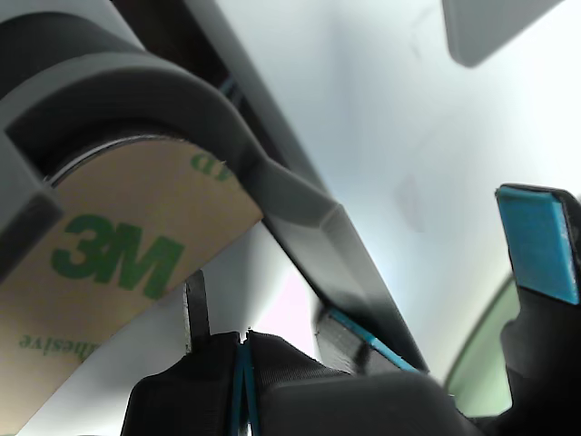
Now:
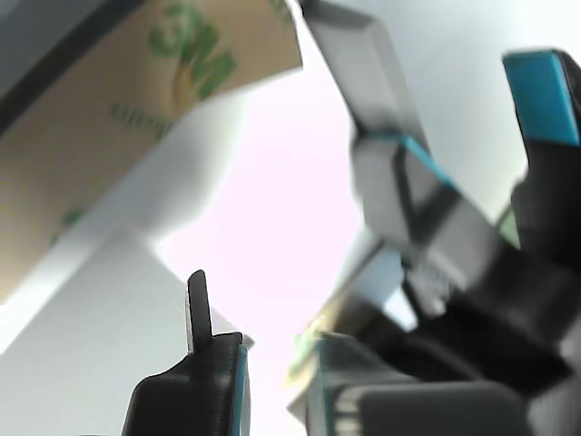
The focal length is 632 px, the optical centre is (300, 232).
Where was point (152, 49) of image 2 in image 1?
[57, 271]
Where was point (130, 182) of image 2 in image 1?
[57, 396]
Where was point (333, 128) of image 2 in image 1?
[293, 308]
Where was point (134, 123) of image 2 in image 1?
[51, 346]
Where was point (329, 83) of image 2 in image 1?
[285, 264]
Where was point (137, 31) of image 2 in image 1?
[35, 255]
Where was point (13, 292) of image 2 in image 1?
out of view
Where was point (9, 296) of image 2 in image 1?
out of view
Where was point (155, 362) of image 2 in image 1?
out of view
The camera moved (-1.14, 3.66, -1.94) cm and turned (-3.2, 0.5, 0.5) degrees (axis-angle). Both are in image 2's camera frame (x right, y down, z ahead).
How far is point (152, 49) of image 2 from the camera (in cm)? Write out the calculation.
Match in image 1: (57, 271)
Lens distortion: too large to triangulate
Depth by eye ≈ 11.3 cm
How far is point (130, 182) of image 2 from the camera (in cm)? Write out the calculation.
Match in image 1: (57, 396)
Lens distortion: too large to triangulate
Depth by eye ≈ 12.9 cm
